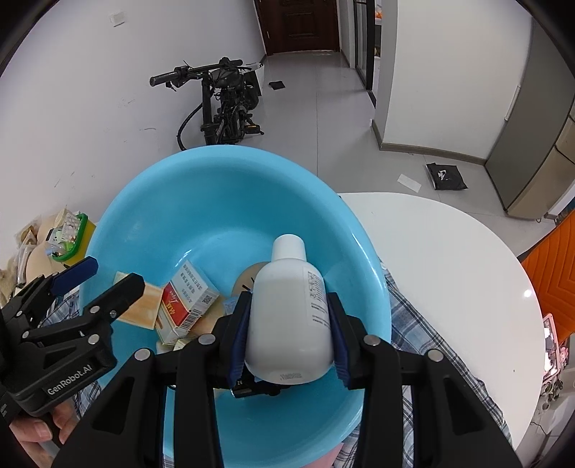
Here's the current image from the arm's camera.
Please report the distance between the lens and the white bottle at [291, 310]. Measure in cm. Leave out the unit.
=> 9.2
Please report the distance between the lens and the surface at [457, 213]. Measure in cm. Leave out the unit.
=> 29.7
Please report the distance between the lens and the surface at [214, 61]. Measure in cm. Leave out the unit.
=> 131.1
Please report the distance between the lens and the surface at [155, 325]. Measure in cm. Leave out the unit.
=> 21.0
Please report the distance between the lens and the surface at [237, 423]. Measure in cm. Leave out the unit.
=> 16.9
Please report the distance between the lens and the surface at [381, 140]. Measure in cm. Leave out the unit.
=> 132.4
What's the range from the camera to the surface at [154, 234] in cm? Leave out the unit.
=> 22.5
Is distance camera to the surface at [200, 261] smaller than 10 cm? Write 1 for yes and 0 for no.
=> 0
